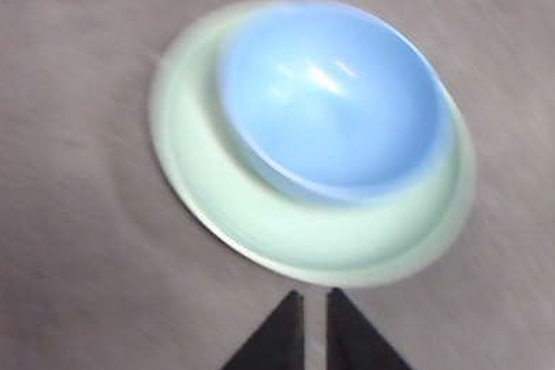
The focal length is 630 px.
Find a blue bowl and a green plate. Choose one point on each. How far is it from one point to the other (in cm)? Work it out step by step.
Blue bowl: at (335, 105), depth ≈ 42.6 cm
Green plate: at (331, 245), depth ≈ 37.8 cm
Gap across the image ≈ 8.7 cm
Depth gap = 42.6 − 37.8 = 4.8 cm
Straight-line distance = √(gap across the image² + depth gap²) = √(8.7² + 4.8²) = 9.9 cm
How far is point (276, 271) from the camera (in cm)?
36.4
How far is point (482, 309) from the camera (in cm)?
38.7
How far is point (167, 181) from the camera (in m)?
0.380
